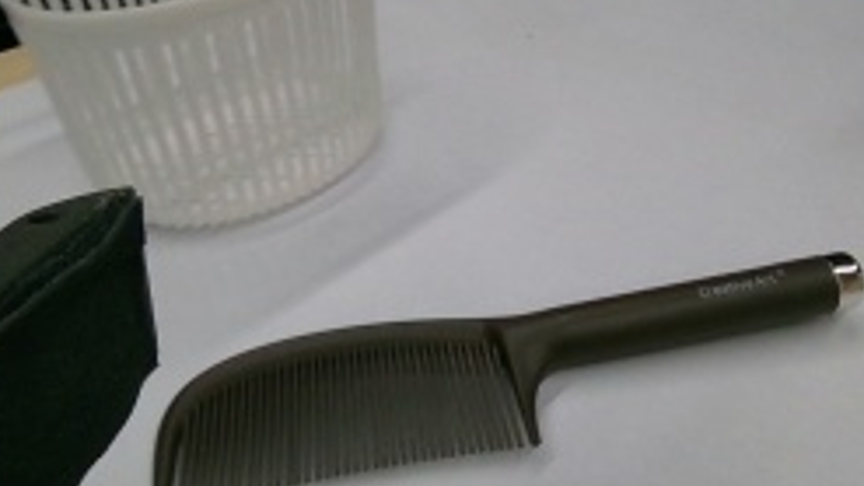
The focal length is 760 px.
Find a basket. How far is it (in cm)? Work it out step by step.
Pixel: (194, 22)
Edge pixels: (5, 10), (372, 10)
Span in pixels = 372 - 5 = 367 px
True span: about 12.5 cm
Depth = focal length * true span / span in pixels = 760 * 12.5 / 367 = 25.9 cm
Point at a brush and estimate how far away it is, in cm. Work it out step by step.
Pixel: (344, 400)
Edge pixels: (158, 442), (848, 305)
Span in pixels = sqrt((848 - 158)^2 + (442 - 305)^2) = 703 px
True span: about 21.3 cm
Depth = focal length * true span / span in pixels = 760 * 21.3 / 703 = 23.0 cm
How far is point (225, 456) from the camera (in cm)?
21.1
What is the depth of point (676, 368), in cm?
23.6
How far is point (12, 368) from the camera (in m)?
0.067
